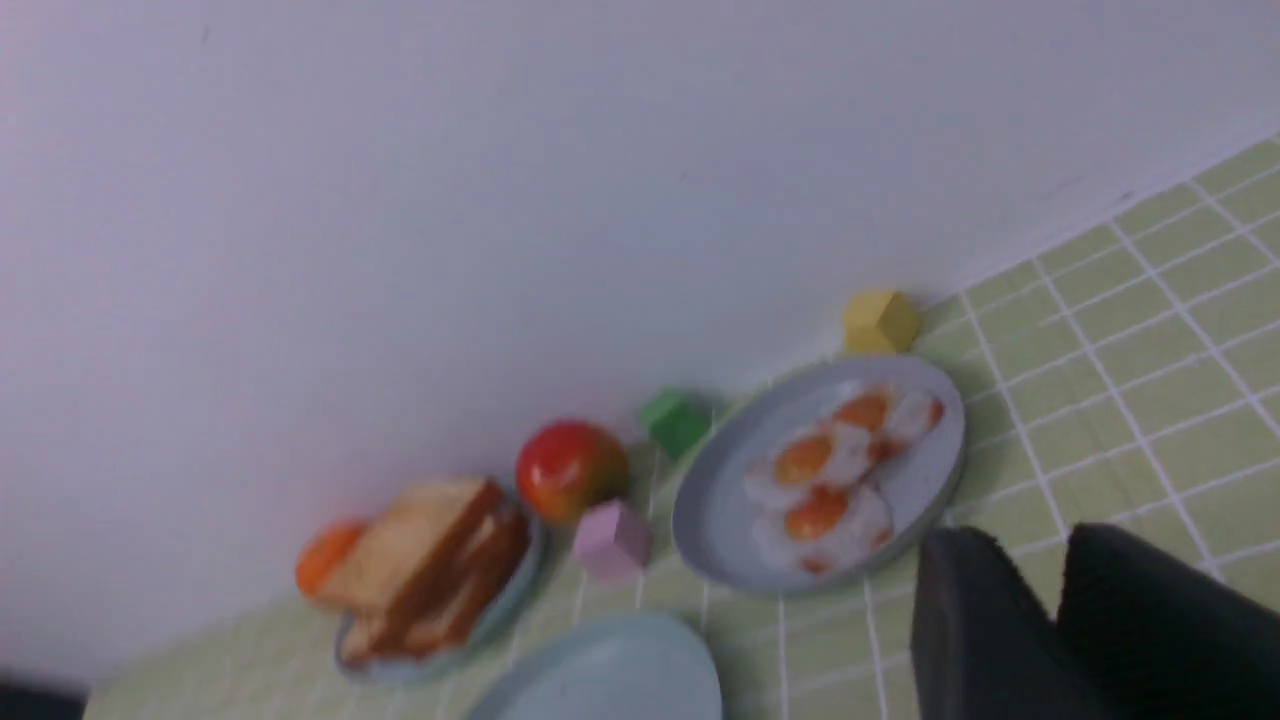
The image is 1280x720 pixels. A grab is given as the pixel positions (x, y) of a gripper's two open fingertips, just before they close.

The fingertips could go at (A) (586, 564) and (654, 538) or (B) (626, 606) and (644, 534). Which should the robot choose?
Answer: A

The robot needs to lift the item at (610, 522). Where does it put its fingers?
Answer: [[576, 581], [662, 540]]

